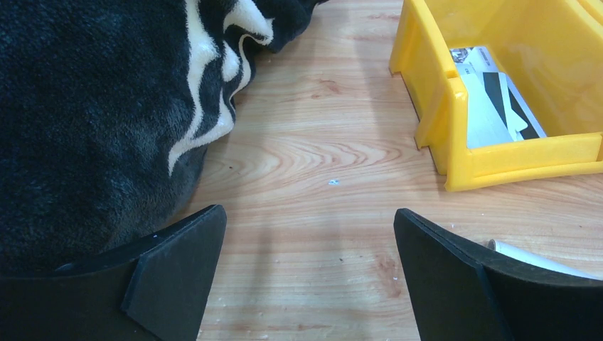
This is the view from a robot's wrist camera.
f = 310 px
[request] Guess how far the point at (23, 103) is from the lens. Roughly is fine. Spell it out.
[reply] Eight centimetres
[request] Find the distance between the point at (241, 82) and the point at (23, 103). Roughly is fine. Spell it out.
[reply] Fourteen centimetres
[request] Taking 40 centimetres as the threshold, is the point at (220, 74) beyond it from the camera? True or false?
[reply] False
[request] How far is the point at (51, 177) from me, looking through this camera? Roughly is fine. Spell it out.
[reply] Nine centimetres
